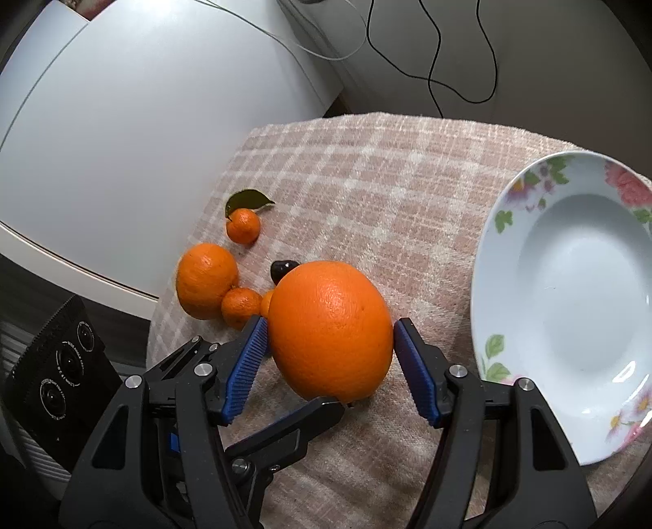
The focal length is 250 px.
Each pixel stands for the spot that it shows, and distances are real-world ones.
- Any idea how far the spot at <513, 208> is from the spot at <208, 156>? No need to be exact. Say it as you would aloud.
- four hundred eighteen millimetres
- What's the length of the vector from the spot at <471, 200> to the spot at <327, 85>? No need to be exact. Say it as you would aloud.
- five hundred six millimetres
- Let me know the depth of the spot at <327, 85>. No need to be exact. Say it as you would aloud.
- four hundred ninety-two millimetres
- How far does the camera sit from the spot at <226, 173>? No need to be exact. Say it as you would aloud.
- three hundred fifty-nine millimetres
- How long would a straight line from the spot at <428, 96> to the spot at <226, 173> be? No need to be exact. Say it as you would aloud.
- four hundred twenty-five millimetres
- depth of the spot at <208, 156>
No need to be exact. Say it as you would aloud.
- three hundred sixty-four millimetres
